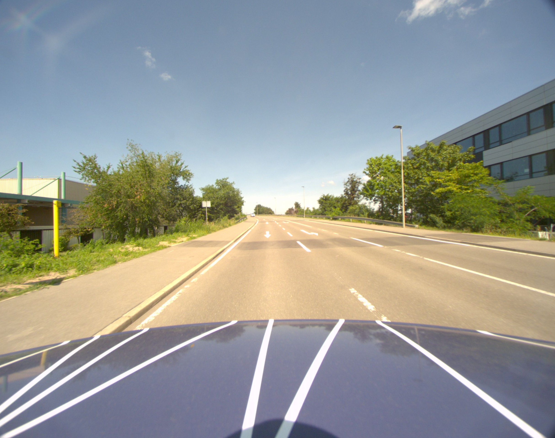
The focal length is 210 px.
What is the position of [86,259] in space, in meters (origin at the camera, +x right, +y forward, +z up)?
(-6.79, 7.22, -1.43)

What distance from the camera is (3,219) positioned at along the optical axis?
14.7 meters

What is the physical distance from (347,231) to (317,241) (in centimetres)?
662

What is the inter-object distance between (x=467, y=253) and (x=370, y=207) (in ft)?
72.8

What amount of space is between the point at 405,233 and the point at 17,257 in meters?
18.8

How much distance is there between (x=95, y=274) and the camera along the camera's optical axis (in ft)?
18.0

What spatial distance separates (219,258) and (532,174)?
31197mm

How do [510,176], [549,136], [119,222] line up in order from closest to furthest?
1. [119,222]
2. [549,136]
3. [510,176]

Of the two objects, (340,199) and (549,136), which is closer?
(549,136)

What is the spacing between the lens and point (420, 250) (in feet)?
28.3

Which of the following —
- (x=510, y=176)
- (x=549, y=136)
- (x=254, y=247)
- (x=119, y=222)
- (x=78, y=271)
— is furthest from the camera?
(x=510, y=176)

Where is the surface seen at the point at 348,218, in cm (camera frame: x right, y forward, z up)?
(969, 2895, 12)

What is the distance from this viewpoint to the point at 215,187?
137ft

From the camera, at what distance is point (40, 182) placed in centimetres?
2738

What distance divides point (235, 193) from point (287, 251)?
34987mm

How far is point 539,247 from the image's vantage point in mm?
8160

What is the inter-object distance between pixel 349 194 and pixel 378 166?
7.94m

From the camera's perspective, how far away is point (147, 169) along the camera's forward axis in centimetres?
1215

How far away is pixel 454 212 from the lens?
503 inches

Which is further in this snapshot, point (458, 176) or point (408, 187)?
point (408, 187)

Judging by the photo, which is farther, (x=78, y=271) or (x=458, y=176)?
(x=458, y=176)

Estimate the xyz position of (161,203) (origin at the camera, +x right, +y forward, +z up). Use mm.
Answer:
(-8705, 15379, 1150)

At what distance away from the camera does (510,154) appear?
23.0 metres
